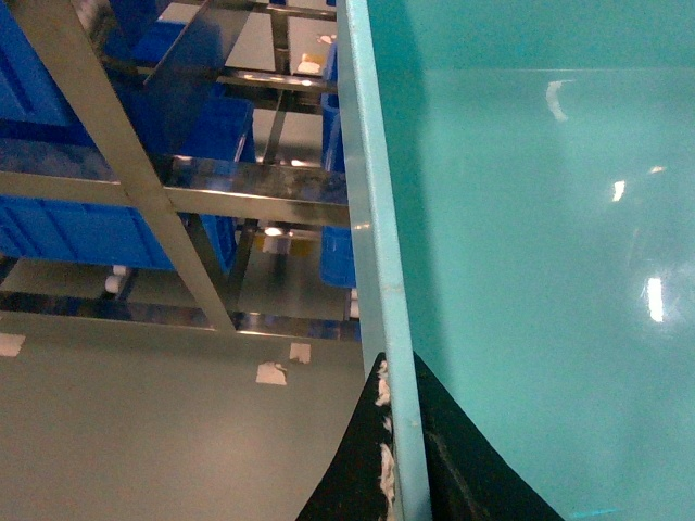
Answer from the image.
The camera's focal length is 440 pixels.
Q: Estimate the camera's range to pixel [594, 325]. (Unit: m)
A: approx. 0.174 metres
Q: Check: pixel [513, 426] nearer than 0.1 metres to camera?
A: no
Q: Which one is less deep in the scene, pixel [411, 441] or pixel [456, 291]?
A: pixel [411, 441]
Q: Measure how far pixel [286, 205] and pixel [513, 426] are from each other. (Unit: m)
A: approx. 0.282 metres
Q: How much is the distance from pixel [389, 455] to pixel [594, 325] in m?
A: approx. 0.139 metres
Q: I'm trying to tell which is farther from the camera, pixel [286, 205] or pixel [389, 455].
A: pixel [286, 205]
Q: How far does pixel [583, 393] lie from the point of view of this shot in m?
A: approx. 0.167 metres
